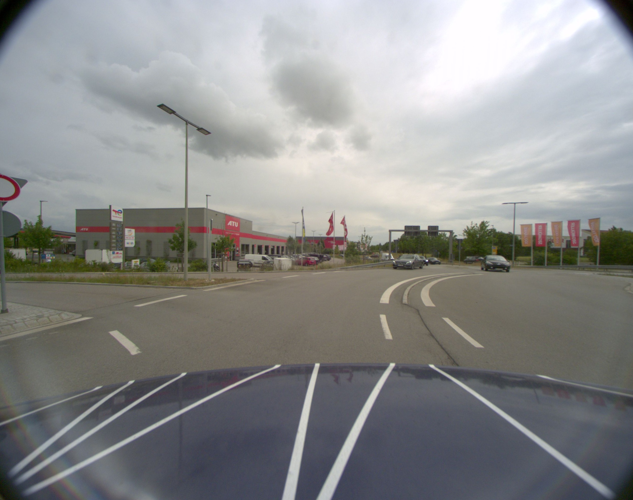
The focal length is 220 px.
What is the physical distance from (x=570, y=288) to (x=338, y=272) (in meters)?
12.6

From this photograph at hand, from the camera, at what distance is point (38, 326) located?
15.5ft

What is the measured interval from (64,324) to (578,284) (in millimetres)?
21342

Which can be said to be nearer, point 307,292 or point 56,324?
point 56,324

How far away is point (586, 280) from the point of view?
47.2 feet

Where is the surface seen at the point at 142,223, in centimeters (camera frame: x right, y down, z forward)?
(-2967, -492, 3760)

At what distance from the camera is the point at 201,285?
1013 centimetres

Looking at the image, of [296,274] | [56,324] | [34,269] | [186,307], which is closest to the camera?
[56,324]

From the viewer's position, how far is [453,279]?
13.9 m

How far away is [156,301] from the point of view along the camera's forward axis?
7.51 metres

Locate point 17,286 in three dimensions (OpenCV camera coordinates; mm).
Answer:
(-16236, 1834, 12037)

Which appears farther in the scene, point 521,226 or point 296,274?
point 521,226

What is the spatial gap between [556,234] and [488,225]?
19004mm

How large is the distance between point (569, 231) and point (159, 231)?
65.4 metres

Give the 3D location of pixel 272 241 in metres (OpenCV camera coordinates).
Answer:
(-13.95, -3.37, 68.84)

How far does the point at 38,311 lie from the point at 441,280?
1664 cm

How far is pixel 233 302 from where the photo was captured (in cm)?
714

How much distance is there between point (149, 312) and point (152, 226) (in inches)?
1543

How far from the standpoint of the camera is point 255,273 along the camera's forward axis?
17.3 meters

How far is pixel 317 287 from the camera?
1019 cm

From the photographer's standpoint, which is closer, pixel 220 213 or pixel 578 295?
pixel 578 295

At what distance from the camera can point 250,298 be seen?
772cm

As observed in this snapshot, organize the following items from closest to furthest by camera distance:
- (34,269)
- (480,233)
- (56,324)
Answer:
(56,324), (34,269), (480,233)
